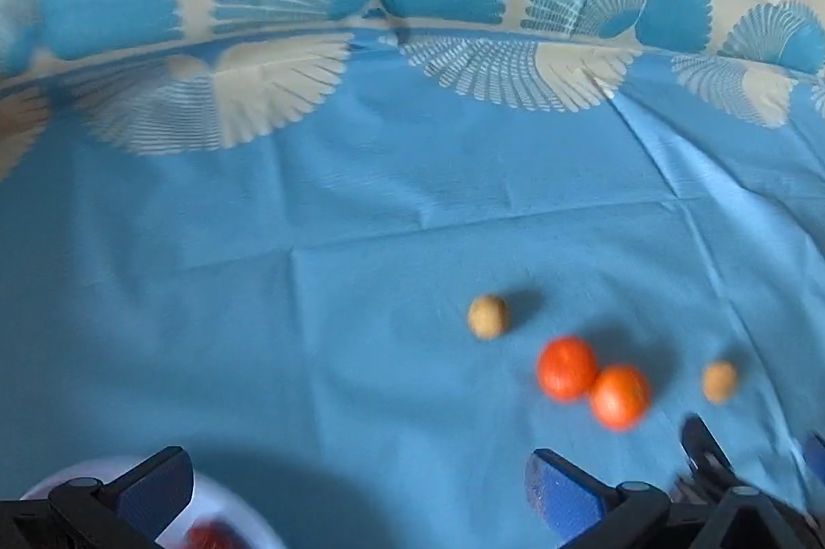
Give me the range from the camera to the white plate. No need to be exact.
Roughly 23 centimetres.
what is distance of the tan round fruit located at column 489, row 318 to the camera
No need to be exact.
Looks like 29 centimetres.
